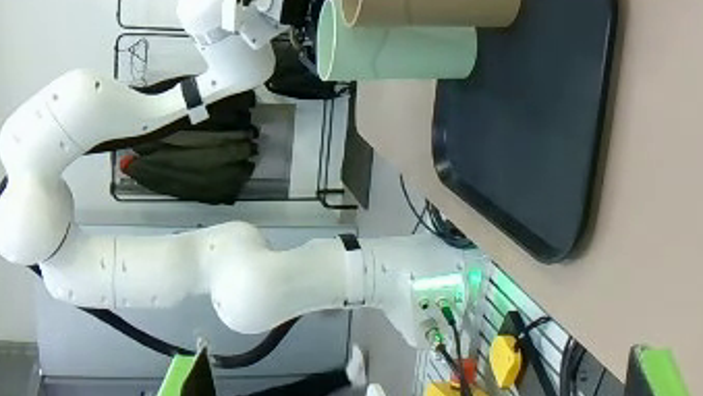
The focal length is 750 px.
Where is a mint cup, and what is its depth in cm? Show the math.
Pixel: (349, 52)
Opposite edges: (318, 39), (475, 39)
Size in pixels = 475 - 318 = 157 px
Real size ≈ 16.5 cm
Distance = focal length × real size / size in pixels = 750 × 16.5 / 157 = 78.8 cm
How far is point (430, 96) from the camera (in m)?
0.930
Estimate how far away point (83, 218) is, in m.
4.313
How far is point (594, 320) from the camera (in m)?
0.564
